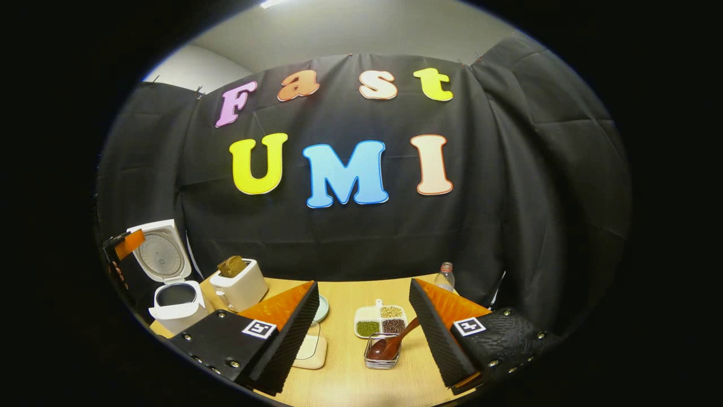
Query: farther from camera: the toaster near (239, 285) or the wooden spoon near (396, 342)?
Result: The toaster is further.
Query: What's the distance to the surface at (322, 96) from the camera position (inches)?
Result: The camera is 28.6 inches from the surface at (322, 96).
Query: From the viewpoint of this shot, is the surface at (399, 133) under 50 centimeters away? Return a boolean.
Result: False
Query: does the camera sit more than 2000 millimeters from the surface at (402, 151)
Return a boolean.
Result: False
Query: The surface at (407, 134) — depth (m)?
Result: It's 0.764 meters away.
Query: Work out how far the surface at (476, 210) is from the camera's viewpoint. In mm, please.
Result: Close to 745 millimeters.
